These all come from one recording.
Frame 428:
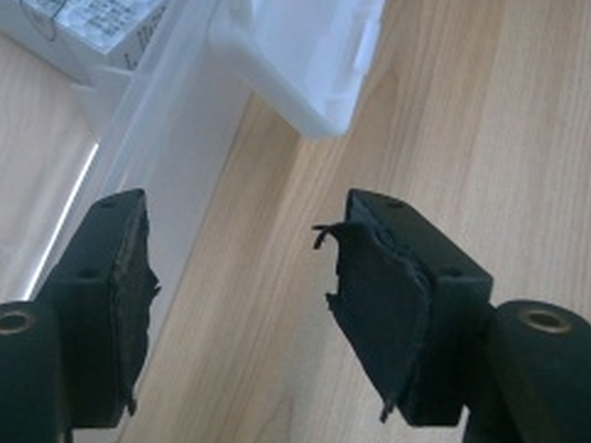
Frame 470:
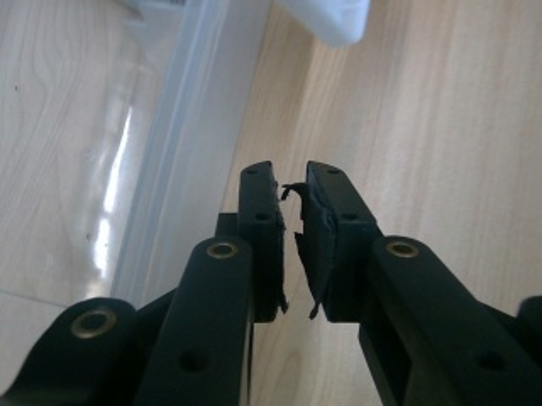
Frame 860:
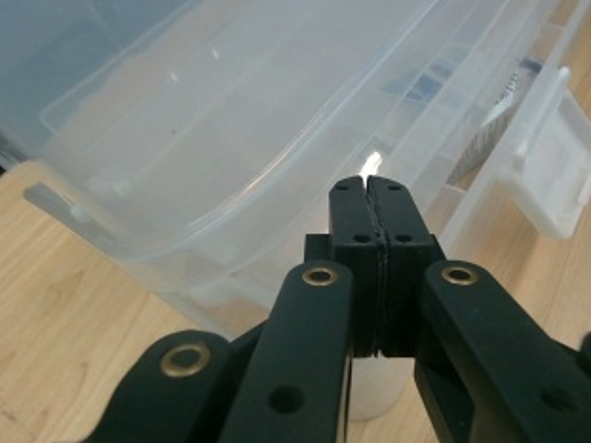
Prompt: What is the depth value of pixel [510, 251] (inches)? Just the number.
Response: 9.6

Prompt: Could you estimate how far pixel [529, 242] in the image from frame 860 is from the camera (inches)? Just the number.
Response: 9.6

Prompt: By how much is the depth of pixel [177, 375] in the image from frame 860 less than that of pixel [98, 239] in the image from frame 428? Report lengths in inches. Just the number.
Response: 1.1

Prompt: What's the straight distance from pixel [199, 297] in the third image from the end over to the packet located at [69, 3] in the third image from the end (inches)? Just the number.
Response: 4.8

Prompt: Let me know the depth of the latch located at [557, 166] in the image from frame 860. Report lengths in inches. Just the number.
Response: 7.5

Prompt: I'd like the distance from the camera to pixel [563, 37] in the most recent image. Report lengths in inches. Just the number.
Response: 8.1

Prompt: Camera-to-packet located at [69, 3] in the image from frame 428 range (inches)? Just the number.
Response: 7.6

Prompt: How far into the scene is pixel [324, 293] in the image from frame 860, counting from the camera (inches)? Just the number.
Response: 2.9

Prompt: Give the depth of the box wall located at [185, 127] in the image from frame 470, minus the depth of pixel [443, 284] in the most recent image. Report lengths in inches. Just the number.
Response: 4.2

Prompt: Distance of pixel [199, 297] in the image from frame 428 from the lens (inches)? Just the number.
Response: 7.5

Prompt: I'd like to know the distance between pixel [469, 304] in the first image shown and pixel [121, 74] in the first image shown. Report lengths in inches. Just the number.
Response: 6.4

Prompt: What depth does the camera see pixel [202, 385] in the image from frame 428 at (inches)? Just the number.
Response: 7.0

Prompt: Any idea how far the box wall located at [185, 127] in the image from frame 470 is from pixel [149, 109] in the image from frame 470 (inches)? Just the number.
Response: 0.8

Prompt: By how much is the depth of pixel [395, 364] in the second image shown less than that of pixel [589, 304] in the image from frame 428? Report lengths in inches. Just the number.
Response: 5.1

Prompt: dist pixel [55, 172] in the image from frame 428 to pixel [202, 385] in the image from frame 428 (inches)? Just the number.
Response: 4.1

